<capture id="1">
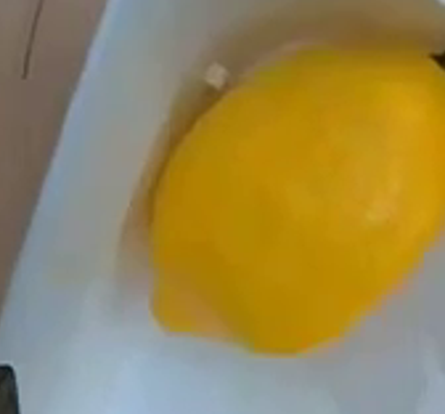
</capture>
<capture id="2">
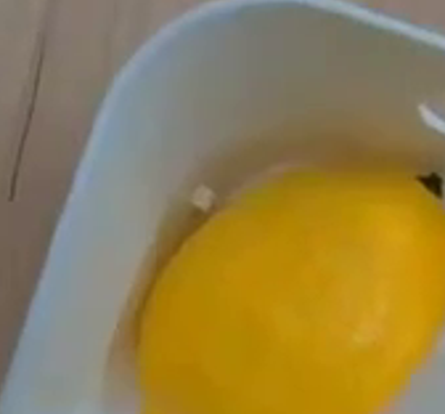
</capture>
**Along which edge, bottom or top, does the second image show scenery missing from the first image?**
top

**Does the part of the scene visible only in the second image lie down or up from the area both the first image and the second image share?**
up

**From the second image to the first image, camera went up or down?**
down

